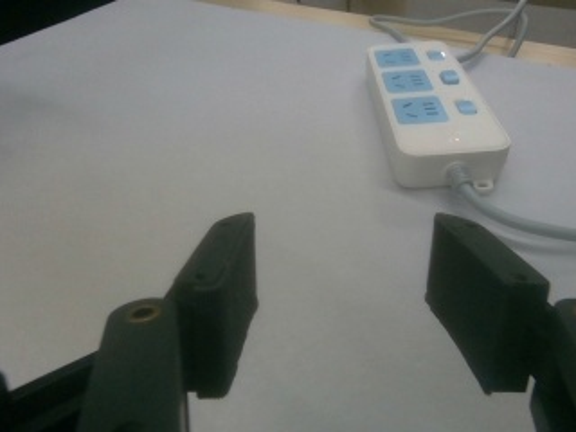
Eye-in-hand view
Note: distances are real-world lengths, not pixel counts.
The spot at <60, 382> and the spot at <90, 274> sit about 18.5 cm from each other.
A straight line from the spot at <560, 328> to the spot at <486, 139> would be 20.3 cm long.
The spot at <486, 139> has a depth from the camera of 23.6 cm.
Out of the spot at <337, 107> and the spot at <560, 328>, closest to the camera is the spot at <560, 328>.
Of the spot at <531, 360> and the spot at <168, 116>, the more remote from the camera is the spot at <168, 116>.
As the crow flies, the spot at <168, 116> to the spot at <337, 107> is 15.0 cm.
